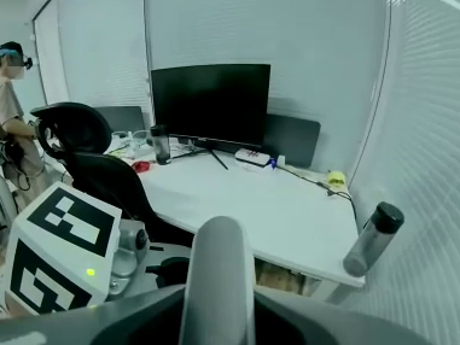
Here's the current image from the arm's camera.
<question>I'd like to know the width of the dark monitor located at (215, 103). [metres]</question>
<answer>0.349 metres</answer>
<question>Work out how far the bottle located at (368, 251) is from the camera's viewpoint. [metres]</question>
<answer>0.355 metres</answer>
